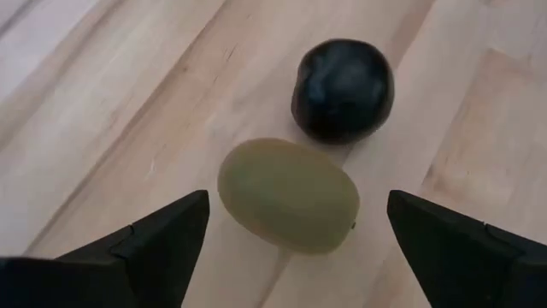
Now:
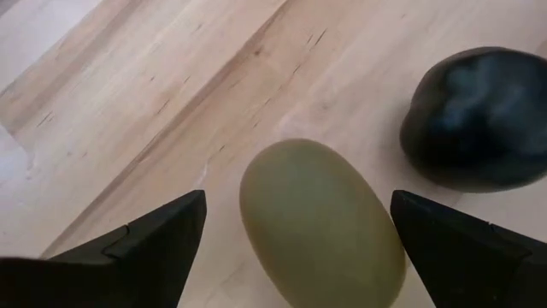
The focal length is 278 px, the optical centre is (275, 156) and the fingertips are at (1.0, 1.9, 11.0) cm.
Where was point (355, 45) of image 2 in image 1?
[260, 53]
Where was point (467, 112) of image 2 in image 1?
[321, 83]
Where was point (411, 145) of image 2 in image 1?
[298, 115]
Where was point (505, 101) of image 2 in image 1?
[344, 72]
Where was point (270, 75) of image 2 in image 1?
[196, 85]
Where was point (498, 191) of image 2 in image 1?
[364, 137]
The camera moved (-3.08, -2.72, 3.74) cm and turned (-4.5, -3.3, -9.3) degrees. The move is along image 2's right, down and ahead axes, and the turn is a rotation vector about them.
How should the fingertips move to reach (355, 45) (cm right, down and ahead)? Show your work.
Match in image 1: (260, 53)
Lens distortion: small
Corrected for the turn = (260, 53) rotated by (4.5, 3.3, 9.3) degrees = (295, 28)
Shift in x = 295 − 355 = -60 px
Pixels from centre = 295 − 275 = 20 px
Depth = (focal length × move right − pixels from centre × move ahead) / shift = (278 × (-3.08) − 20 × 3.74) / (-60) = (-856.24 − 74.8) / (-60) = -931.04 / (-60) = 15.5 cm
Right of the camera = (x − centre x) × depth / focal length = (355 − 275) × 15.5 / 278 = 4.5 cm
Down from the camera = (y − centre y) × depth / focal length = (45 − 156) × 15.5 / 278 = -6.2 cm
Offset = (right, down, depth) − fingertips = (4.5, -6.2, 15.5) − (1.0, 1.9, 11.0) = (3.5, -8.1, 4.5) cm
Between the fingers? no
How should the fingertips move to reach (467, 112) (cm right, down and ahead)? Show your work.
Match in image 1: (321, 83)
Lens distortion: small
Corrected for the turn = (321, 83) rotated by (4.5, 3.3, 9.3) degrees = (352, 68)
Shift in x = 352 − 467 = -115 px
Pixels from centre = 352 − 275 = 77 px
Depth = (focal length × move right − pixels from centre × move ahead) / shift = (278 × (-3.08) − 77 × 3.74) / (-115) = (-856.24 − 287.98) / (-115) = -1144.22 / (-115) = 9.9 cm
Right of the camera = (x − centre x) × depth / focal length = (467 − 275) × 9.9 / 278 = 6.8 cm
Down from the camera = (y − centre y) × depth / focal length = (112 − 156) × 9.9 / 278 = -1.6 cm
Offset = (right, down, depth) − fingertips = (6.8, -1.6, 9.9) − (1.0, 1.9, 11.0) = (5.8, -3.5, -1.1) cm
Between the fingers? no
